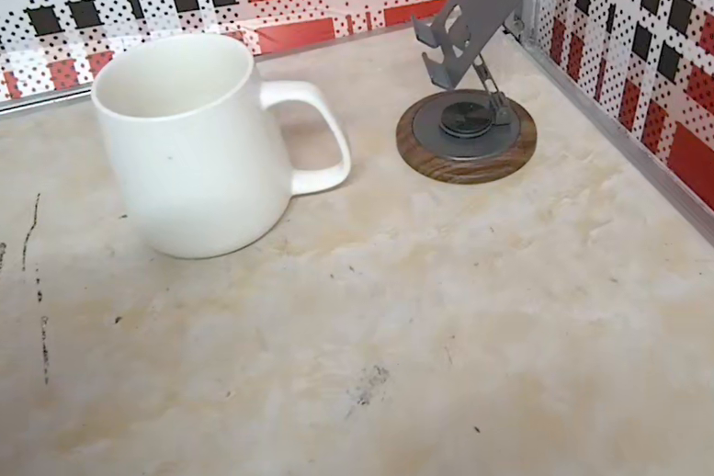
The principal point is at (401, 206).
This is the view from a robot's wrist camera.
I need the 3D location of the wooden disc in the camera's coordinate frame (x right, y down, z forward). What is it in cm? [1.1, -2.3, 38.6]
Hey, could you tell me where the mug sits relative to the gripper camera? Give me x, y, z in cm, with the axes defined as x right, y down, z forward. [-10.6, -1.3, 31.1]
